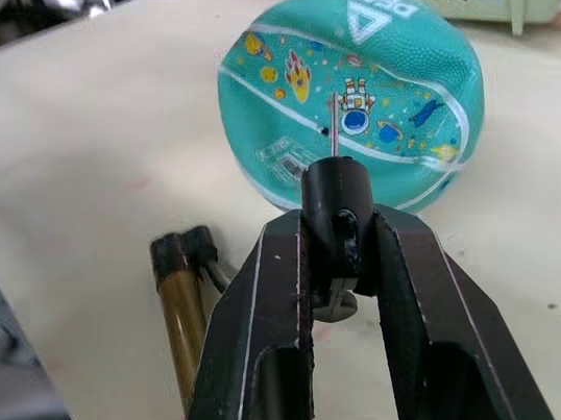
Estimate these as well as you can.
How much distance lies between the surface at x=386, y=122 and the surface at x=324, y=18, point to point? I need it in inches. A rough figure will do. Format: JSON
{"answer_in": 3}
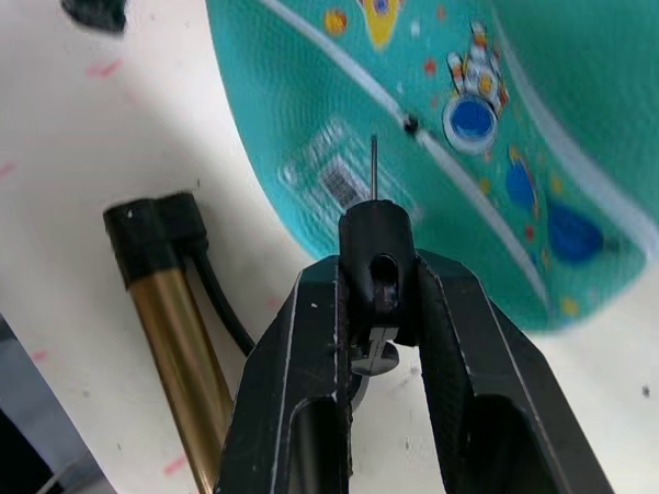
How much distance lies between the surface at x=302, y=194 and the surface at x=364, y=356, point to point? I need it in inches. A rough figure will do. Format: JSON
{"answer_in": 4}
